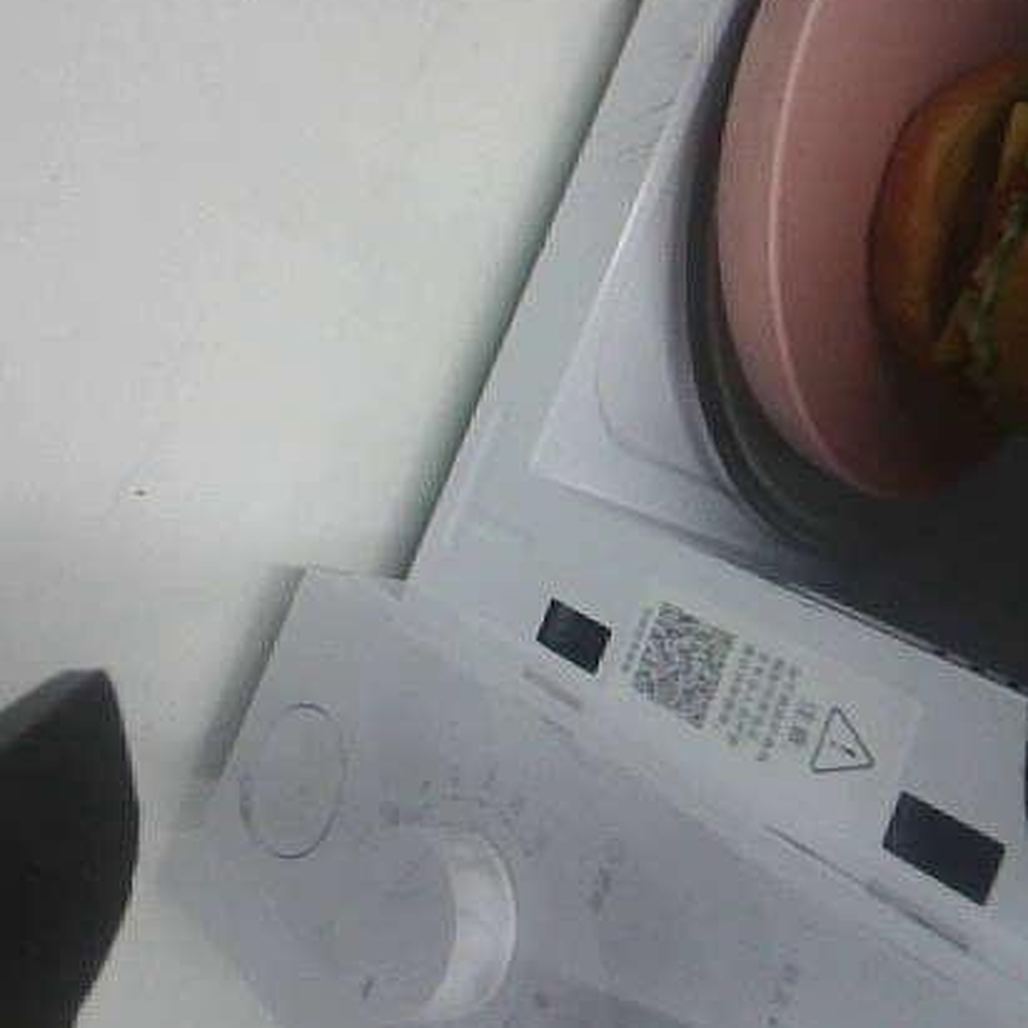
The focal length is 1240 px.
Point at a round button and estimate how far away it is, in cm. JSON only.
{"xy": [290, 792], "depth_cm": 30.0}
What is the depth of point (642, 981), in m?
0.23
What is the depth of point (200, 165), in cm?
29.7
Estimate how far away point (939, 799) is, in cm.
21.0
